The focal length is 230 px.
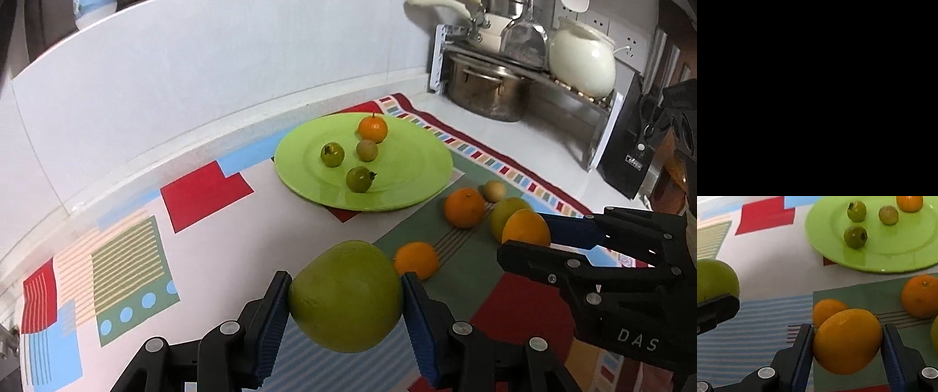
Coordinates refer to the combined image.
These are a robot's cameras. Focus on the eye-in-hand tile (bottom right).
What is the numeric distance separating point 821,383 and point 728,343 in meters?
0.109

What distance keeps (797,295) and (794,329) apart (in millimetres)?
43

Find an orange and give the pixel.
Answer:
(847, 341)

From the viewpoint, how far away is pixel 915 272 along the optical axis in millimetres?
237

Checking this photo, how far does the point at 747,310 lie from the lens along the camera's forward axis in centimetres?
25.4

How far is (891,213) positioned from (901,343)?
0.231m

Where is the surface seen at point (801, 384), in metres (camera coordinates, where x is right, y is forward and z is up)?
(-0.007, 0.086, -0.036)

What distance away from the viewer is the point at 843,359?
10.4cm

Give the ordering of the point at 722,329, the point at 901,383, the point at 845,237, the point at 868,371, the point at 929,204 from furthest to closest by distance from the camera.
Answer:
the point at 929,204, the point at 845,237, the point at 722,329, the point at 868,371, the point at 901,383

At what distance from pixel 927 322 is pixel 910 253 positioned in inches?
3.39

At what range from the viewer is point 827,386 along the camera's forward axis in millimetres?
183

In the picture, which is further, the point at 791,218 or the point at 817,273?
the point at 791,218

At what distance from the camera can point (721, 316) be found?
0.143m

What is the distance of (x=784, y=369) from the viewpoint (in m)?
0.084

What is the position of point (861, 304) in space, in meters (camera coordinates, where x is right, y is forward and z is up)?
(0.044, 0.227, -0.011)

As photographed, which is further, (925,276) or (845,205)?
(845,205)

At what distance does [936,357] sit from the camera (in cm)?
17.4

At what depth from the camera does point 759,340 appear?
22.5cm
